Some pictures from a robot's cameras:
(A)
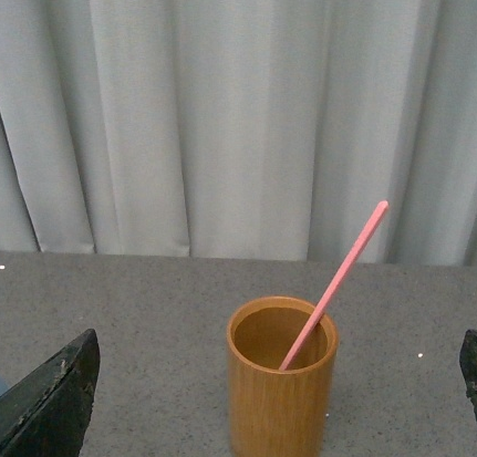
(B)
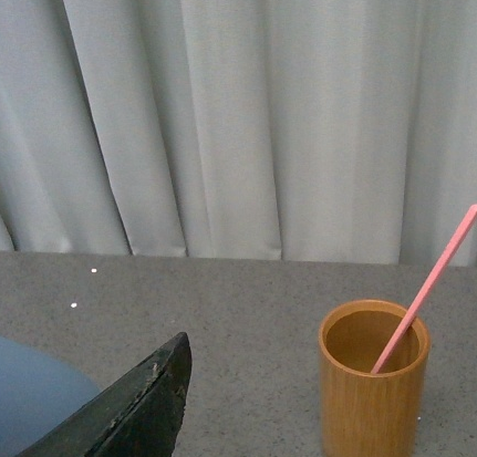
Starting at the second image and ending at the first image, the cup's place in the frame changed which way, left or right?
Left.
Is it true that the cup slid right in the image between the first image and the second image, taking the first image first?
Yes.
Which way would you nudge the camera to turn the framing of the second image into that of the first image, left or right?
Right.
